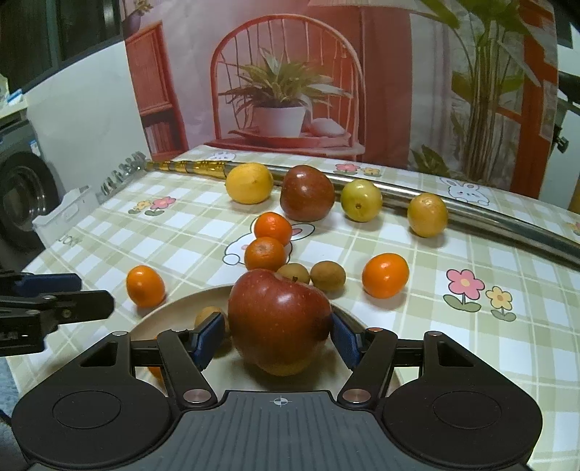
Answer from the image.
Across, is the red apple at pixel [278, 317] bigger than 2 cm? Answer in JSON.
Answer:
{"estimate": true}
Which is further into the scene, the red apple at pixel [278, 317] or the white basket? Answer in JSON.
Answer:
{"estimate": "white basket"}
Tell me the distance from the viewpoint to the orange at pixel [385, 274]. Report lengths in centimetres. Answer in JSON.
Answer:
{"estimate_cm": 19.9}
